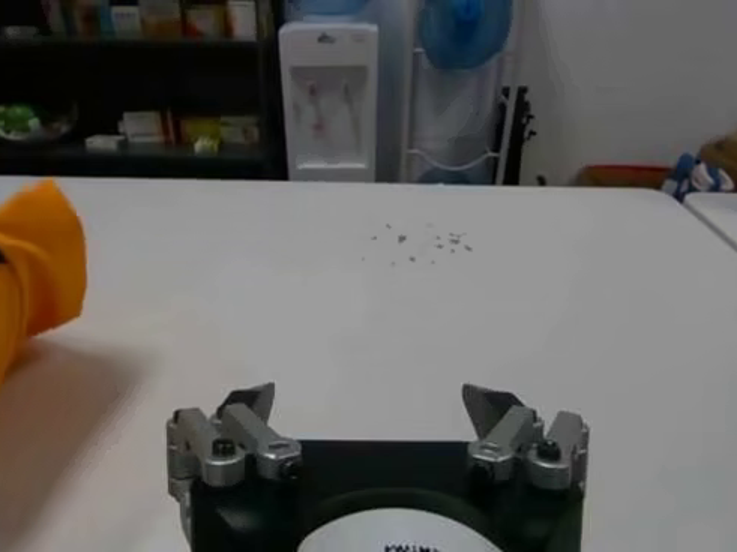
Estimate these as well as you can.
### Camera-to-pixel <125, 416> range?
317 millimeters

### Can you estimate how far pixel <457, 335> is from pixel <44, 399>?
302 millimeters

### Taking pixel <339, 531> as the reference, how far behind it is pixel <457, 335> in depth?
264 millimeters

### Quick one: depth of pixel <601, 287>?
456 millimeters

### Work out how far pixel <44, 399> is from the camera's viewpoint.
327 millimeters

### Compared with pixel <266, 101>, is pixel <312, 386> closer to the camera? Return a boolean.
true

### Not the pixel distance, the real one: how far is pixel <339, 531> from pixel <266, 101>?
1699 millimeters

